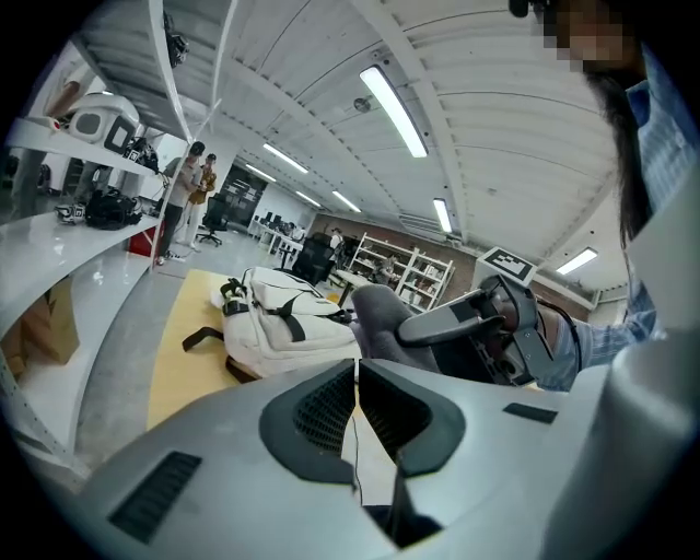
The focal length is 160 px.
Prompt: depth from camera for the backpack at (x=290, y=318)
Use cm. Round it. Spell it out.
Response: Thirty-one centimetres.

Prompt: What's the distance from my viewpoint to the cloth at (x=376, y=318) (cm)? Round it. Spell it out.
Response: Seventeen centimetres.

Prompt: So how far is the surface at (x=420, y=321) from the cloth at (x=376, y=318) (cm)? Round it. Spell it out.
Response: Four centimetres.

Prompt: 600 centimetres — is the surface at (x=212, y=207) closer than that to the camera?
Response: Yes.

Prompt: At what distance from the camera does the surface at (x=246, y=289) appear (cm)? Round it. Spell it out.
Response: Forty-one centimetres.

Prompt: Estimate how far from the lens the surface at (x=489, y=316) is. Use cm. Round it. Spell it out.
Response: Fourteen centimetres.

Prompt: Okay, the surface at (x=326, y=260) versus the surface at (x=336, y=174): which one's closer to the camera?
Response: The surface at (x=326, y=260).

